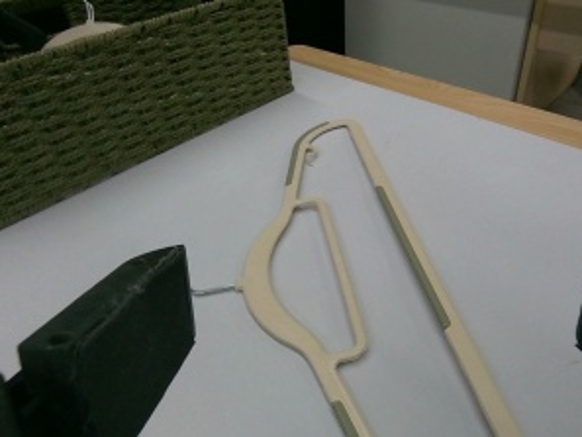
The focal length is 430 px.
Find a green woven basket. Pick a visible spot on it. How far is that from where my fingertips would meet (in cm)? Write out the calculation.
Where the fingertips would meet: at (379, 259), depth ~ 11.2 cm
Green woven basket: at (57, 116), depth ~ 35.6 cm
Forward = object depth - fingertip depth = 35.6 - 11.2 = 24.4 cm
Right of the fingertips ~ -25.1 cm
Down from the fingertips ~ -10.6 cm
Total distance = sqrt(forward**2 + right**2 + down**2) = sqrt(24.4**2 + (-25.1)**2 + (-10.6)**2) = 36.6 cm
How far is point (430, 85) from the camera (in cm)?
56.5
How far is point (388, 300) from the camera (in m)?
0.277
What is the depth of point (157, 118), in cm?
41.8
